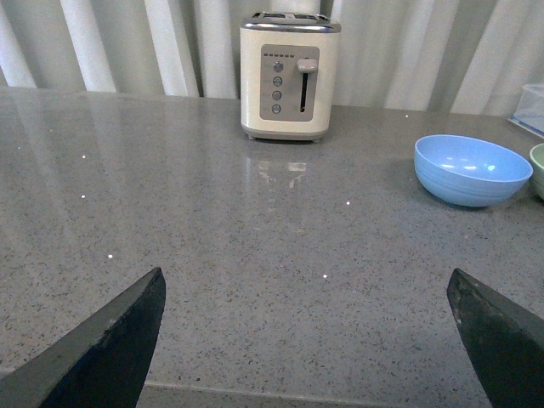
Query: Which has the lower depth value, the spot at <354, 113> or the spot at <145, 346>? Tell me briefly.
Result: The spot at <145, 346>, it seems.
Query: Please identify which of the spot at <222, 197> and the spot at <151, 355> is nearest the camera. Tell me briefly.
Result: The spot at <151, 355>, it seems.
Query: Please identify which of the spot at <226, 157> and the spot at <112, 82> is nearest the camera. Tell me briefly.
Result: It's the spot at <226, 157>.
